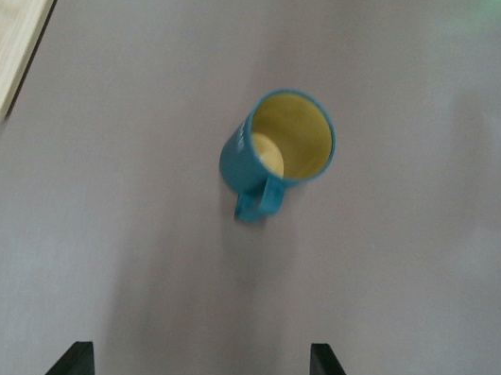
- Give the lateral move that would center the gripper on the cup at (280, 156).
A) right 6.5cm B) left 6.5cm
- A)
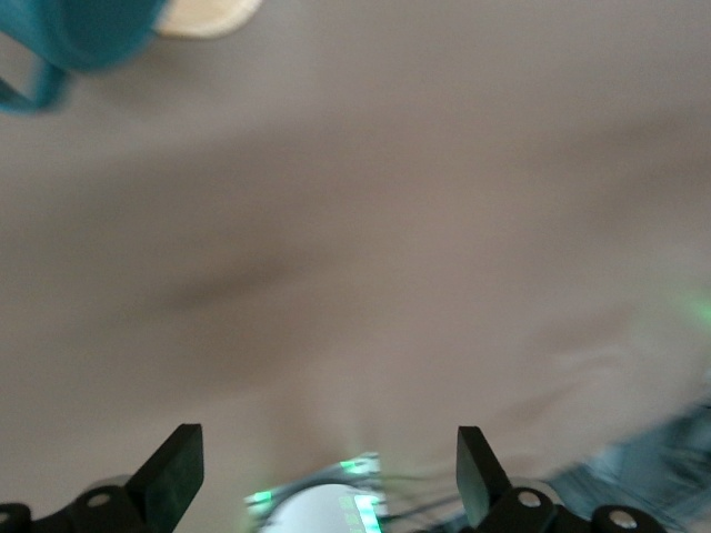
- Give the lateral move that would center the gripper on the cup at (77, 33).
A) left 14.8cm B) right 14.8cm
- A)
